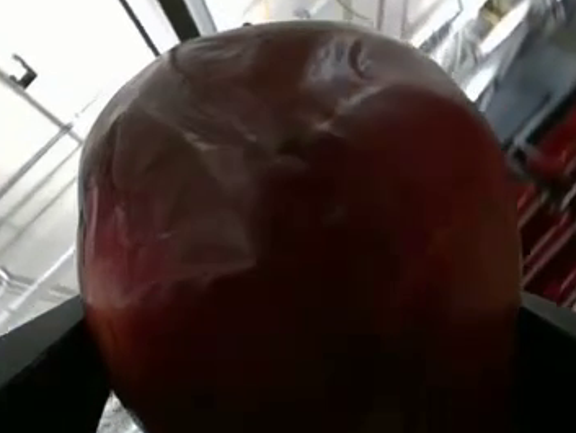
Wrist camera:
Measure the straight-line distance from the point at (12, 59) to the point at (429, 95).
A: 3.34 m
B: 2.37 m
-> B
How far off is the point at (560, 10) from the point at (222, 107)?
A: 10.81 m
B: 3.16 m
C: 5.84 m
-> C
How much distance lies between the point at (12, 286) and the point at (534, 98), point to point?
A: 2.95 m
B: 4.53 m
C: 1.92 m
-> B
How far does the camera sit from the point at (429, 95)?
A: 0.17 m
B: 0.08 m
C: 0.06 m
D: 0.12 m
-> B
